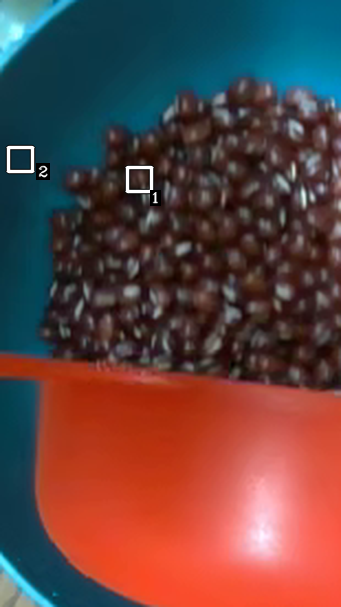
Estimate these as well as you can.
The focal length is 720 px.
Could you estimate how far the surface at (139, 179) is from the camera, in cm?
approx. 20.0cm
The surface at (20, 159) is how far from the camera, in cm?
approx. 18.4cm
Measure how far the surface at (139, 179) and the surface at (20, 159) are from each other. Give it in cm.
approx. 3.4cm
